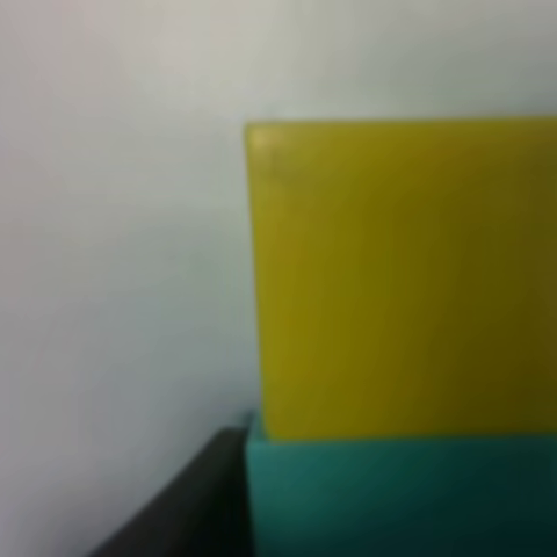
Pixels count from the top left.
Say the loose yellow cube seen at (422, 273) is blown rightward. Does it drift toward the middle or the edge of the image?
the edge

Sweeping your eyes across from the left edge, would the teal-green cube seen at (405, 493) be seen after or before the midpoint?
after

